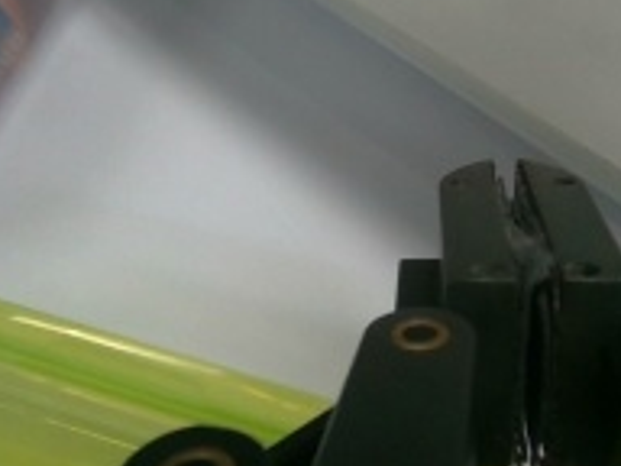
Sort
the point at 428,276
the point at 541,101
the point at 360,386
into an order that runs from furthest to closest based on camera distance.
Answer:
1. the point at 541,101
2. the point at 428,276
3. the point at 360,386

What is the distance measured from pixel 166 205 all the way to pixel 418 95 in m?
0.074

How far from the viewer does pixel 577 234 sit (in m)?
0.081

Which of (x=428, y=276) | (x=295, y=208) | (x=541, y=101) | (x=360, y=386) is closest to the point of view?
(x=360, y=386)

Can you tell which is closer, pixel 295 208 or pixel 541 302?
pixel 541 302

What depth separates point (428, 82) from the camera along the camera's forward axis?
193 mm

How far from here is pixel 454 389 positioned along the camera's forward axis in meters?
0.063

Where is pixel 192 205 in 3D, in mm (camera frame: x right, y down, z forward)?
(-30, -8, 194)

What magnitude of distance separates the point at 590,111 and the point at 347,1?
0.074m

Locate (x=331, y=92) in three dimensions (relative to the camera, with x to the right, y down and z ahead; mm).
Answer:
(6, -40, 198)

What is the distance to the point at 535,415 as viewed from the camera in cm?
7.9

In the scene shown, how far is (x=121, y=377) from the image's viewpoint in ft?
0.589

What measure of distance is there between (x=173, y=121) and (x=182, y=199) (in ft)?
0.082

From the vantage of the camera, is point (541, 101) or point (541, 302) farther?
point (541, 101)

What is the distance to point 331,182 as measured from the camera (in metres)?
0.187

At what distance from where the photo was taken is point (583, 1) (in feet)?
0.574

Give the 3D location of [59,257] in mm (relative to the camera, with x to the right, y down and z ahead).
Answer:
(-63, 6, 196)

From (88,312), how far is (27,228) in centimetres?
3.2

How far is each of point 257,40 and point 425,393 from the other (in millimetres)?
166

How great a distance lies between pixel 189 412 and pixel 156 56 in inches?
4.12

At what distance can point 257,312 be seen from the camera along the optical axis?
178 millimetres

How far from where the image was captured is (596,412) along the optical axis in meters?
0.075

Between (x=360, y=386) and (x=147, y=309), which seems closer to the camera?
(x=360, y=386)
